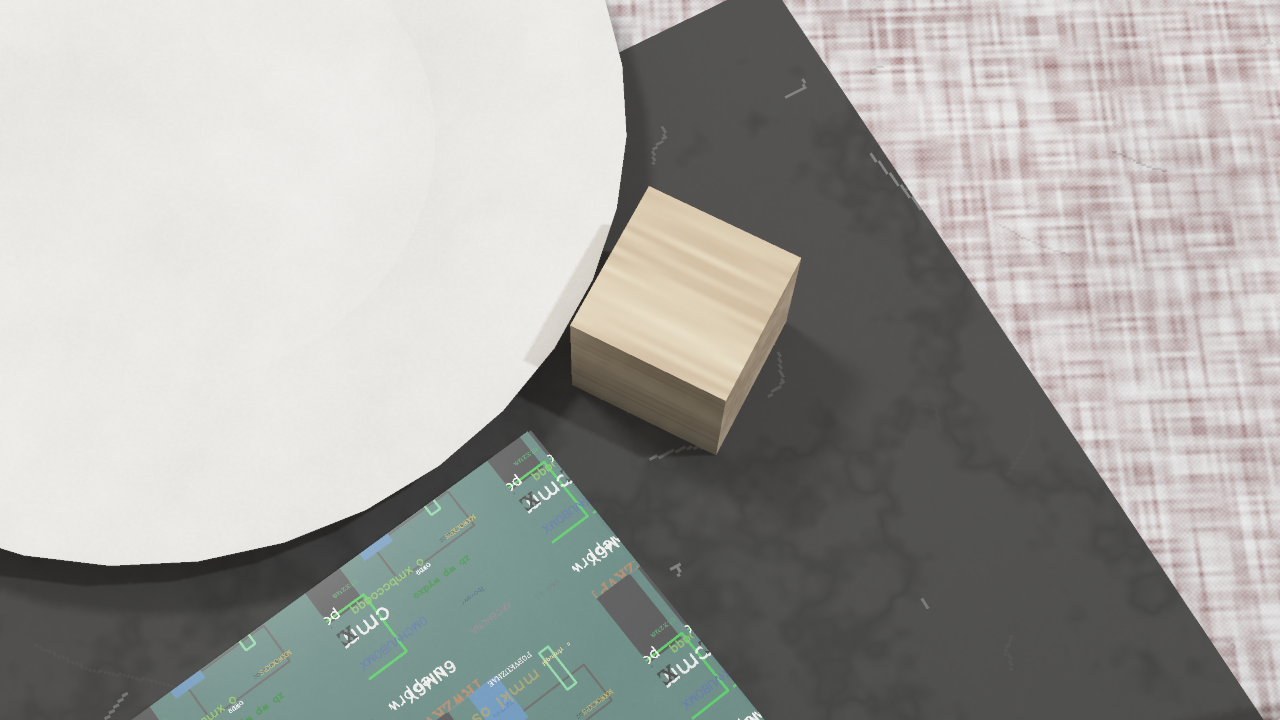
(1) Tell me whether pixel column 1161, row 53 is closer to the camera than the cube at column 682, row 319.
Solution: No
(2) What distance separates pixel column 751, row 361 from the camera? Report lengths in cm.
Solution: 50.0 centimeters
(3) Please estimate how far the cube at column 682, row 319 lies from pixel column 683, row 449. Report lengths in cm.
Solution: 4.6 centimeters
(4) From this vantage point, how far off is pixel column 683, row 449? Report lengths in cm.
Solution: 52.5 centimeters
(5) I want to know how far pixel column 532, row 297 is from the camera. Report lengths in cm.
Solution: 52.3 centimeters
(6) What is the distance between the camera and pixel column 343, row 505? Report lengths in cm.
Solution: 50.0 centimeters
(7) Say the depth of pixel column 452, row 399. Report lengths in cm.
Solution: 51.2 centimeters
